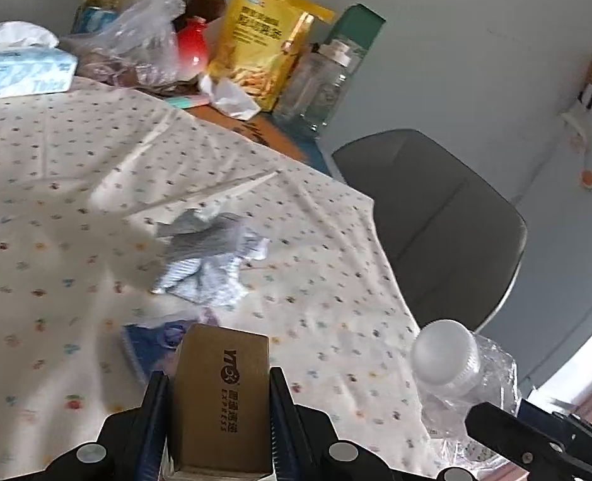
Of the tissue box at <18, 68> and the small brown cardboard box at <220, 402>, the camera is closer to the small brown cardboard box.
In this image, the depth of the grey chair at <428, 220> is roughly eighty-one centimetres.
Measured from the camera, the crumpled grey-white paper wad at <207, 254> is twenty-two centimetres away.
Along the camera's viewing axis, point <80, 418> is fourteen centimetres out.
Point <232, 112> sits sixty-nine centimetres from the camera.
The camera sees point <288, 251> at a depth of thirty-seven centimetres.
